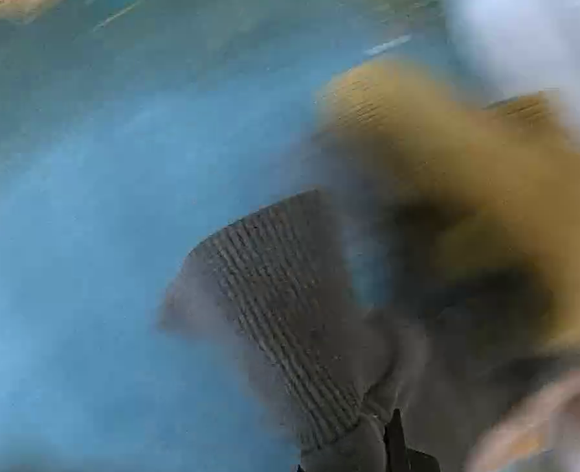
Query: distance from camera to point column 197, row 231?
Result: 189 millimeters
Query: How far away does point column 329, row 31 sit from the point where this was shot?
Result: 197 millimeters
Query: What's the z-distance of point column 273, row 170 from the camera?
Result: 195 millimeters
Query: depth from camera for point column 89, row 113
Result: 168 millimeters
Query: What's the distance from my viewpoint to point column 177, row 375?
Result: 187 millimeters
Query: Estimate the camera's range to point column 267, row 327.
Result: 89 millimeters
Query: Give me the range from the camera to point column 195, row 56.
Result: 180 millimeters
